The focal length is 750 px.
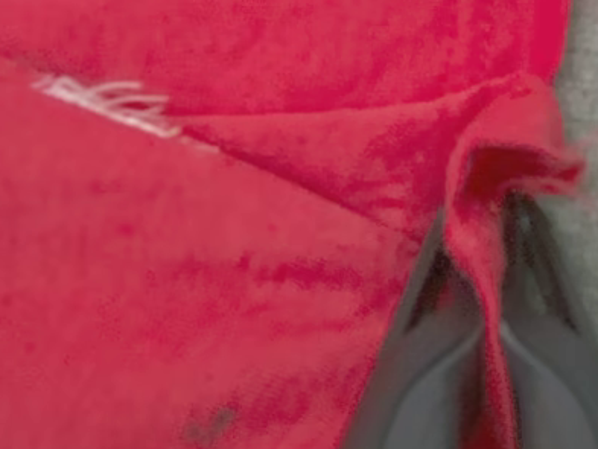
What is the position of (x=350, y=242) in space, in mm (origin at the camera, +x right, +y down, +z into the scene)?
(7, 2, 98)

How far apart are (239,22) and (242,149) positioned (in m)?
0.020

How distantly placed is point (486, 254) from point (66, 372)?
59 millimetres

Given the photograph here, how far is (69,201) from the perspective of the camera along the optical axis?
0.372 ft

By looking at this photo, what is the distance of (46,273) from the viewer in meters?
0.114

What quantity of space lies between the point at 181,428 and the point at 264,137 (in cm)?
3.9

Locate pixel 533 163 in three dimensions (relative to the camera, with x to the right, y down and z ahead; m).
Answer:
(0.029, -0.008, 0.090)

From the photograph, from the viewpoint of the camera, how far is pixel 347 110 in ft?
0.334

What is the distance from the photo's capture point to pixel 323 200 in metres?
0.101

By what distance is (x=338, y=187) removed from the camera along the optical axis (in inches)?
3.96

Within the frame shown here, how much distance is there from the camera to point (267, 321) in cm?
10.1

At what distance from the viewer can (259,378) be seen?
10.0cm

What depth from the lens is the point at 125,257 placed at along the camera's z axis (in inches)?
4.31

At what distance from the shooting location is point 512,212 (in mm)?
91

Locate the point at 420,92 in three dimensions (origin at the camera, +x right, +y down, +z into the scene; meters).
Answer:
(0.016, -0.018, 0.099)

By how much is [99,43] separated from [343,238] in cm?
4.9

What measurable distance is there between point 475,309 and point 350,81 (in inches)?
1.51

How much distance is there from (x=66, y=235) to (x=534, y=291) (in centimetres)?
6.6
